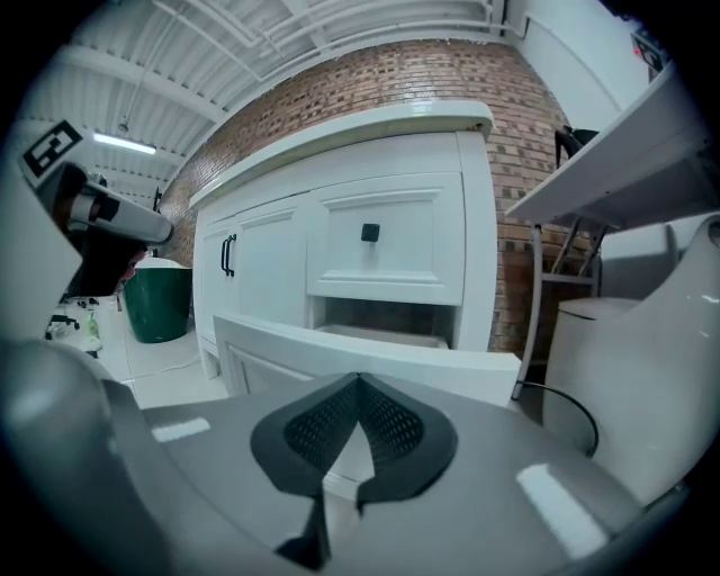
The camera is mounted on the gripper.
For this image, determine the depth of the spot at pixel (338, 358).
0.115 meters
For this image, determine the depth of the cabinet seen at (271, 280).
0.368 meters
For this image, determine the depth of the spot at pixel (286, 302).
0.354 meters
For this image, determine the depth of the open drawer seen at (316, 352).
0.119 meters
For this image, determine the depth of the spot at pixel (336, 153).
0.299 meters
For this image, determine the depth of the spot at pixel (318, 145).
0.292 meters
